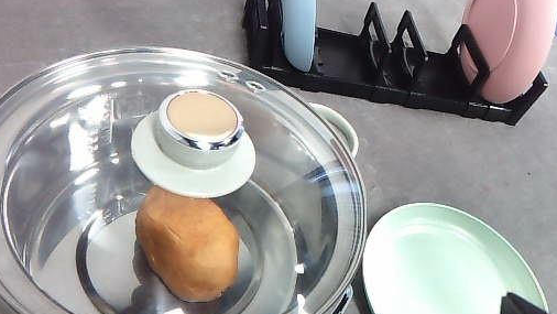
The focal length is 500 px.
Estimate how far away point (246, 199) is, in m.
0.45
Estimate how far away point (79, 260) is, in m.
0.38
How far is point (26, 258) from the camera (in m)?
0.33
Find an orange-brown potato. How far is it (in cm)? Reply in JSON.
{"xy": [187, 238], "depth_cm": 33.7}
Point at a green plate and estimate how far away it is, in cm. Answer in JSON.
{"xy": [439, 271], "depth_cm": 53.1}
